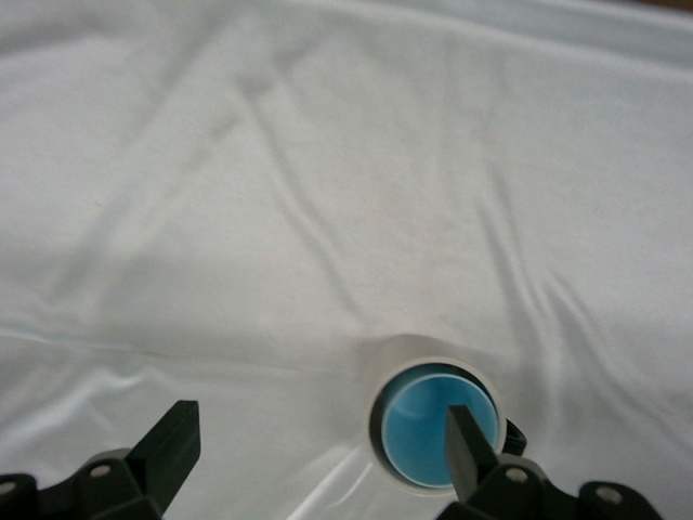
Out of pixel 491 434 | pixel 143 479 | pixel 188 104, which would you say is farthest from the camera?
pixel 188 104

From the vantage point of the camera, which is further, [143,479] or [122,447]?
[122,447]

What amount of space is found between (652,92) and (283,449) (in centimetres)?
43.4

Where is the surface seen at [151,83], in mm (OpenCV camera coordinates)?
(-164, -149, 342)

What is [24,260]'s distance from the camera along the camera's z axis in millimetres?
347

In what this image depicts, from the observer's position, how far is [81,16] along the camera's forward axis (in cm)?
33.9

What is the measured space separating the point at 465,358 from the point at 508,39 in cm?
26.9

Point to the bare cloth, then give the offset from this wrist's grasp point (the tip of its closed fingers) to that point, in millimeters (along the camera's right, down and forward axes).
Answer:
(324, 163), offset (-11, -146, 184)

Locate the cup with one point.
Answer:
(423, 428)

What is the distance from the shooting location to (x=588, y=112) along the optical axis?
0.35 m

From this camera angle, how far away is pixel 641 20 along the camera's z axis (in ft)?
1.13

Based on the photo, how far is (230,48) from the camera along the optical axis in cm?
34.2

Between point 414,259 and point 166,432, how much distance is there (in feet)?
0.85

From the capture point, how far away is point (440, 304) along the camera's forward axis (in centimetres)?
35.5

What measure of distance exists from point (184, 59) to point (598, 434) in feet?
1.55

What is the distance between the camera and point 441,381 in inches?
11.30

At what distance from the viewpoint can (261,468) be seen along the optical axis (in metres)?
0.36

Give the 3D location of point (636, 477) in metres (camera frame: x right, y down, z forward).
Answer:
(0.249, 0.185, 0.362)

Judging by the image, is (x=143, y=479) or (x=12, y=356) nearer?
(x=143, y=479)
